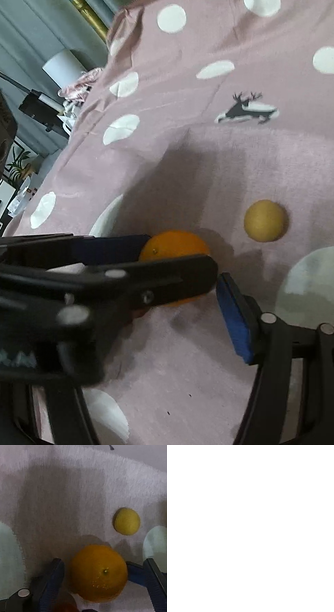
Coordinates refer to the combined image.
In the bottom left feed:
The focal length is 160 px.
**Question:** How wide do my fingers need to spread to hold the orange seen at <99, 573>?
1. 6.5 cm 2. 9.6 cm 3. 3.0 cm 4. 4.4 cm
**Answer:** 4. 4.4 cm

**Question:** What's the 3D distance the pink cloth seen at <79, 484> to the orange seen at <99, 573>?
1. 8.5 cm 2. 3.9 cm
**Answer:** 1. 8.5 cm

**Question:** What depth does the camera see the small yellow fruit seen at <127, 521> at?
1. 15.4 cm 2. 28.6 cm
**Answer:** 1. 15.4 cm

